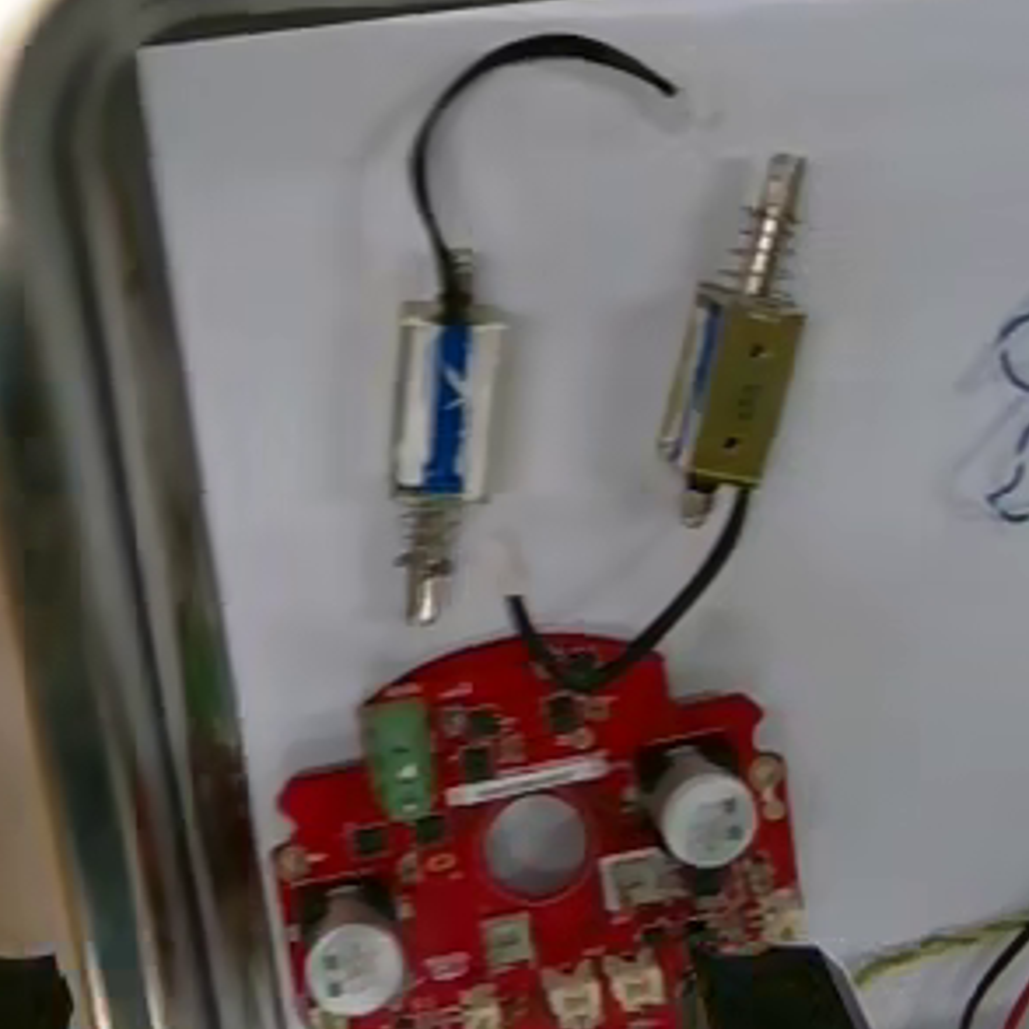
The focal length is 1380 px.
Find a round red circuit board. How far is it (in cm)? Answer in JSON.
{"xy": [554, 978], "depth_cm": 23.9}
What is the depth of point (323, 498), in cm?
22.8
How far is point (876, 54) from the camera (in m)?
0.223
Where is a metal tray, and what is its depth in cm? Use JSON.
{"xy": [40, 152], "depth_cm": 19.1}
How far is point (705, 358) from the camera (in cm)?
22.1
